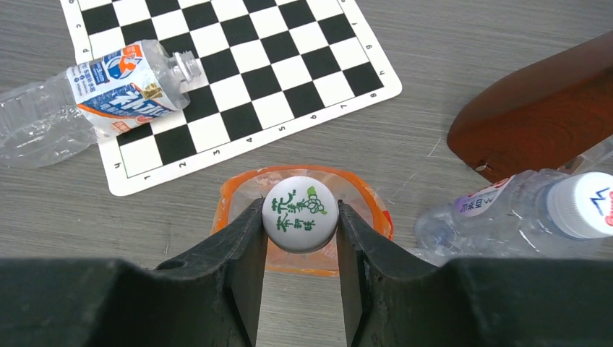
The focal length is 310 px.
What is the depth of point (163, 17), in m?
0.37
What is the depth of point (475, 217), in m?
0.21
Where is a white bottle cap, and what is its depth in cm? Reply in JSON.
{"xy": [301, 207], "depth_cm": 12.9}
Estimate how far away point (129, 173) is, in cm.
32.2
